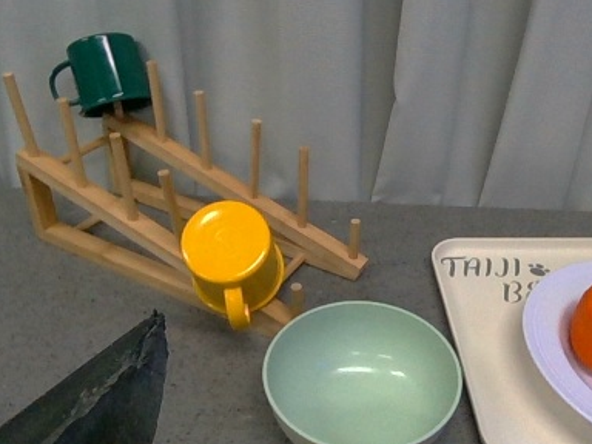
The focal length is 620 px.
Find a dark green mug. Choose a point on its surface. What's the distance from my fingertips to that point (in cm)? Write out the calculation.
Where the fingertips would meet: pixel (422, 341), depth ≈ 10.2 cm
Dark green mug: pixel (107, 71), depth ≈ 60.7 cm
Ahead = object depth - fingertip depth = 60.7 - 10.2 = 50.5 cm
Right of the fingertips ≈ -26.1 cm
Down from the fingertips ≈ -17.5 cm
Straight-line distance = sqrt(ahead^2 + right^2 + down^2) = sqrt(50.5^2 + (-26.1)^2 + (-17.5)^2) = 59.5 cm
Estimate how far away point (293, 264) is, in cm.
59.5
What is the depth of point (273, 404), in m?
0.387
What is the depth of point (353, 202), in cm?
72.0
